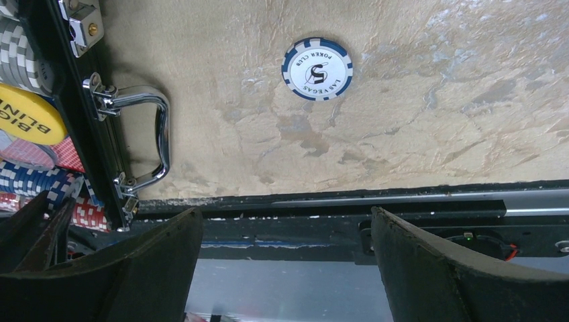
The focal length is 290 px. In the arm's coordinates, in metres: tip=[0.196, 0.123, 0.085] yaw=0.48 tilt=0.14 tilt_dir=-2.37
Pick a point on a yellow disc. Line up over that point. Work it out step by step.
Yellow disc: pixel (30, 119)
Where the gripper would land: (302, 114)
Gap right in the picture ≈ -0.163 m
Gap up in the picture ≈ 0.015 m
Picture right, in the arm's axes = (cos(yaw), sin(yaw)) = (cos(0.48), sin(0.48)) = (0.887, 0.462)
Picture up, in the arm's axes = (-sin(yaw), cos(yaw)) = (-0.462, 0.887)
Move = gap right · picture right + gap up · picture up = -0.163 · (0.887, 0.462) + 0.015 · (-0.462, 0.887) = (-0.152, -0.062) m
New position = tip + move = (0.196, 0.123) + (-0.152, -0.062) = (0.044, 0.061) m
Length of the move = √((-0.152)² + (-0.062)²) = 0.164 m
Lined up already (within 0.02 m)? 0.164 ≥ 0.02, so no
